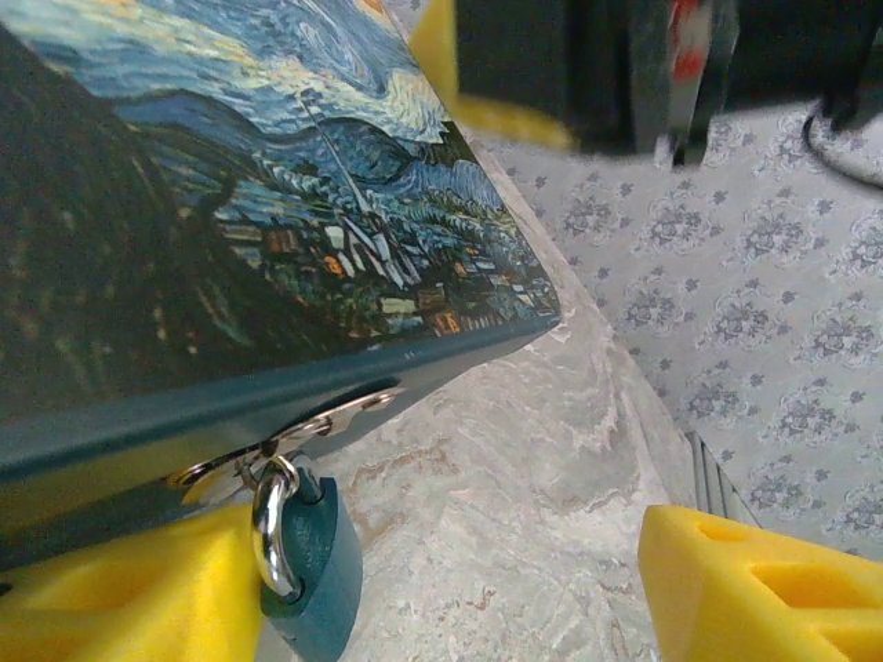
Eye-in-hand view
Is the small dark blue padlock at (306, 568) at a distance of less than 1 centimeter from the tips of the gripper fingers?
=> no
